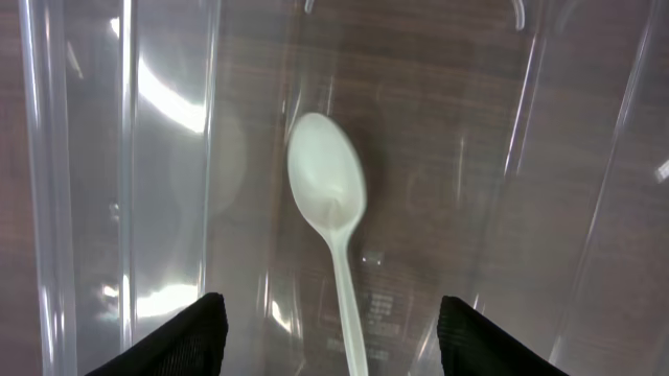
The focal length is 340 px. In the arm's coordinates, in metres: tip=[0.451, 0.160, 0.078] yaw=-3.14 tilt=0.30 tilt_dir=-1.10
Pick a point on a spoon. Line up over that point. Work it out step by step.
Spoon: pixel (332, 204)
Going straight down, the gripper lands at: (352, 230)
Error right in the picture ≈ -0.010 m
Error up in the picture ≈ 0.014 m
Picture right, in the arm's axes = (cos(yaw), sin(yaw)) = (cos(-3.14), sin(-3.14)) = (-1.000, -0.002)
Picture up, in the arm's axes = (-sin(yaw), cos(yaw)) = (0.002, -1.000)
Move = error right × picture right + error up × picture up = -0.010 × (-1.000, -0.002) + 0.014 × (0.002, -1.000) = (0.010, -0.014) m
Goal = tip + move = (0.451, 0.160) + (0.010, -0.014) = (0.461, 0.146) m
Length of the move = √(0.010² + (-0.014)²) = 0.017 m
Lined up before moving (within 0.02 m)? 0.017 < 0.02, so yes
